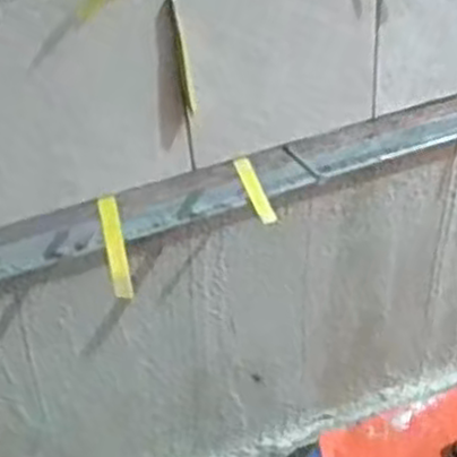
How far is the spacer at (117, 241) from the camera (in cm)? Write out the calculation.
Edges: (106, 196), (125, 299)
Actual size ≈ 7.4 cm
Size in pixels = sqrt((125 - 106)^2 + (299 - 196)^2) = 105 px
Focal length ≈ 840 px
Distance = focal length * actual size / size in pixels = 840 * 7.4 / 105 = 59.2 cm
